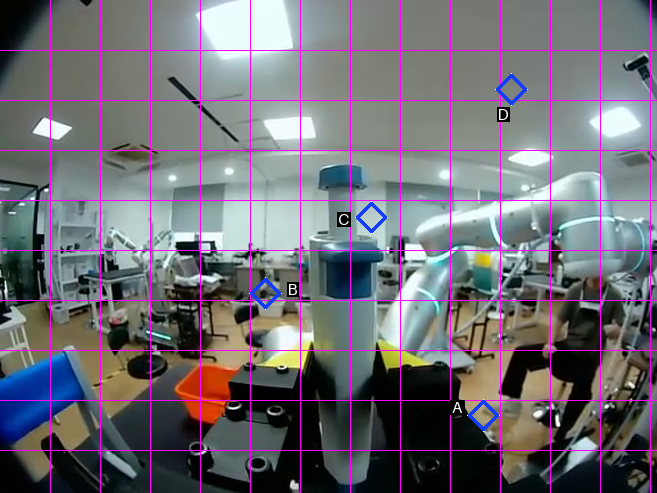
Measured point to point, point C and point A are four hundred fifty-three centimetres apart.
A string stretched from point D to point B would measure four hundred thirty-three centimetres.
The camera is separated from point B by three hundred ninety-eight centimetres.
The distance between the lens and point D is one hundred fifty centimetres.
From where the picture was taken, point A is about one hundred nineteen centimetres away.
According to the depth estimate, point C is five hundred thirty-three centimetres from the camera.
